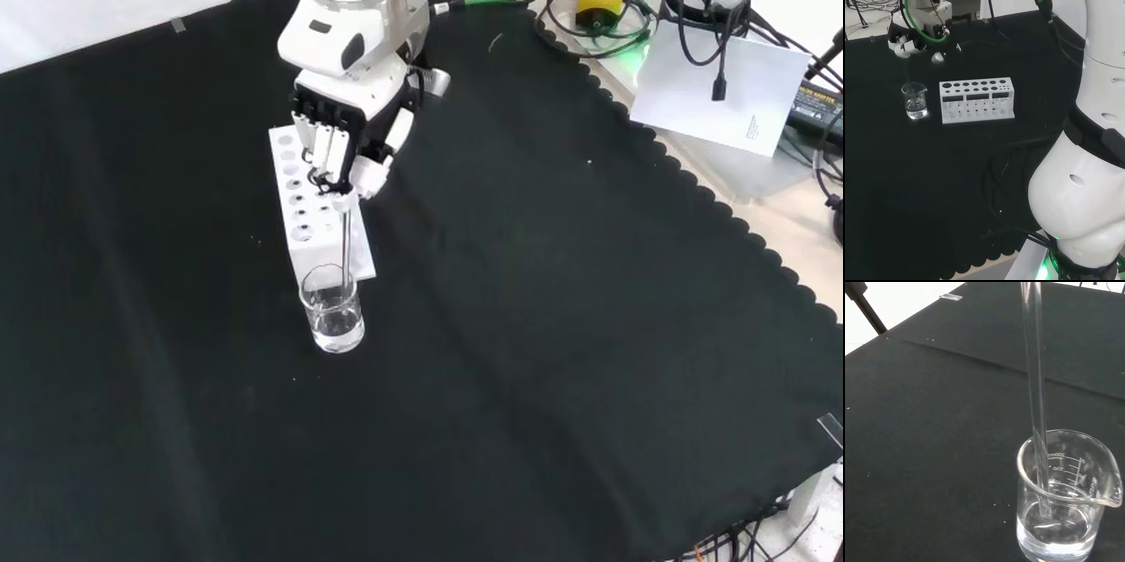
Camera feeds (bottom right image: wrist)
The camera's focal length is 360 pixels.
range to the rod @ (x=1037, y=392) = 47.2 cm
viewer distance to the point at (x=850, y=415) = 45.3 cm
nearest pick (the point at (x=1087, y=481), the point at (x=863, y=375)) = the point at (x=1087, y=481)
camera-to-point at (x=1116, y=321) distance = 62.0 cm
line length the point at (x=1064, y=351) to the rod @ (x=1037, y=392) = 12.0 cm
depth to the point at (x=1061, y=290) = 72.6 cm
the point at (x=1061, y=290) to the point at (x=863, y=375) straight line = 43.5 cm
